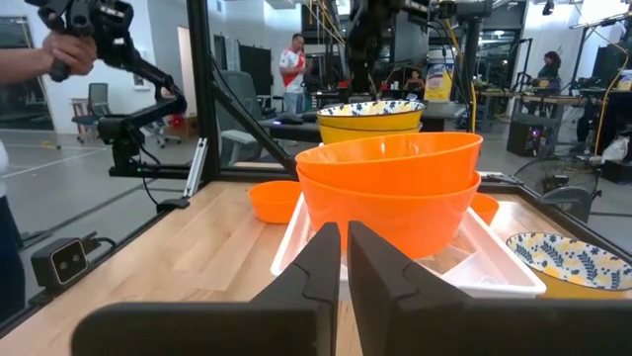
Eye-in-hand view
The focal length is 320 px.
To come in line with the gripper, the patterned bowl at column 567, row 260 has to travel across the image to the left.
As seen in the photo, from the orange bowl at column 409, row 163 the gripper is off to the left.
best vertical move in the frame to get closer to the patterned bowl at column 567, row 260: down
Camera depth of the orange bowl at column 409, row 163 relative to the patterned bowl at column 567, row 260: closer.
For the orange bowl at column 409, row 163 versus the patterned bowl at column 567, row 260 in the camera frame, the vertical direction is up.
